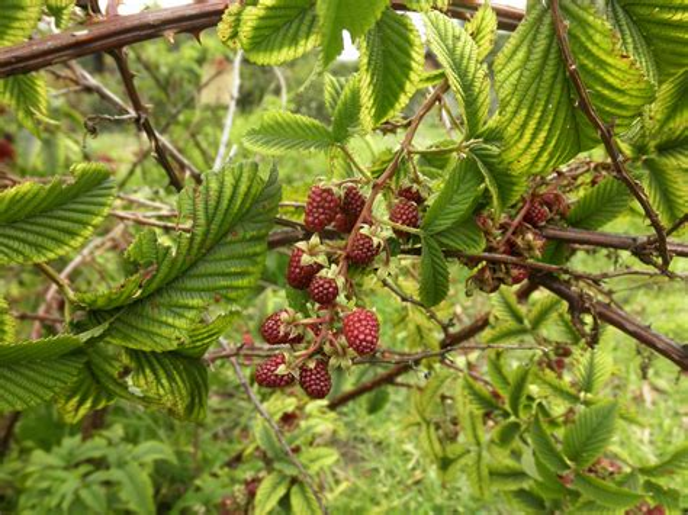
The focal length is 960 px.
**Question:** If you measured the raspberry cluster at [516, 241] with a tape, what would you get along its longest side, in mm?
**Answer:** 63 mm.

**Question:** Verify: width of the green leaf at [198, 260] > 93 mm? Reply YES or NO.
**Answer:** NO.

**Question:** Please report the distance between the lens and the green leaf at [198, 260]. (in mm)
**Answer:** 406 mm.

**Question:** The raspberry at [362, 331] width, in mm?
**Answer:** 14 mm.

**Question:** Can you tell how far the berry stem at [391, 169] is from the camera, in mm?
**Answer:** 419 mm.

